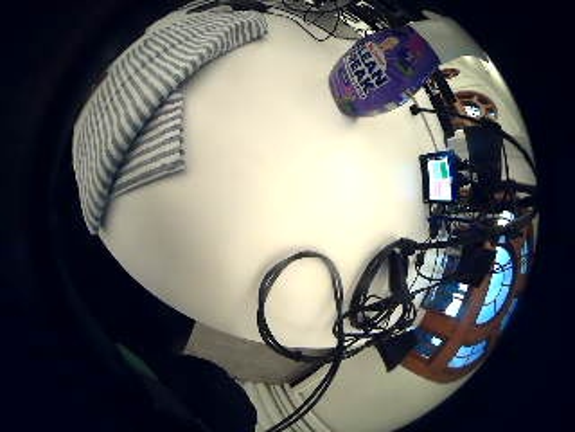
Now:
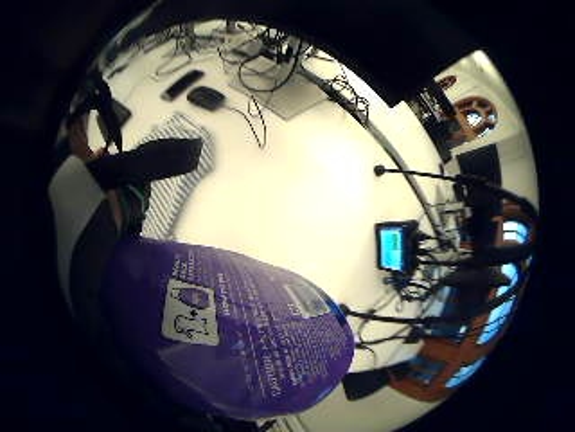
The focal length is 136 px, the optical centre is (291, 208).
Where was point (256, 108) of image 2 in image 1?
[305, 21]
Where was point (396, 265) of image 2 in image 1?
[445, 195]
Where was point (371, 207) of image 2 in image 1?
[416, 137]
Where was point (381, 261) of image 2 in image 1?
[429, 193]
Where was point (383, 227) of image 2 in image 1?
[429, 157]
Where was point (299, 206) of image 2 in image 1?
hidden
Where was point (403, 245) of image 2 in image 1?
[452, 173]
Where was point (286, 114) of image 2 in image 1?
[336, 33]
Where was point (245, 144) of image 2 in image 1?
[302, 35]
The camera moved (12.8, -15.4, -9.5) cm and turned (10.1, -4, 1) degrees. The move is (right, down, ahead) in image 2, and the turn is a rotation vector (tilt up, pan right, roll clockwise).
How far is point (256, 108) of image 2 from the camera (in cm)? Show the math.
Match in image 1: (305, 21)
Lens distortion: too large to triangulate
Estimated depth ≈ 29.2 cm
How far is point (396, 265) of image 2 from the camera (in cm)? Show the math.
Match in image 1: (445, 195)
Lens distortion: too large to triangulate
Estimated depth ≈ 28.6 cm
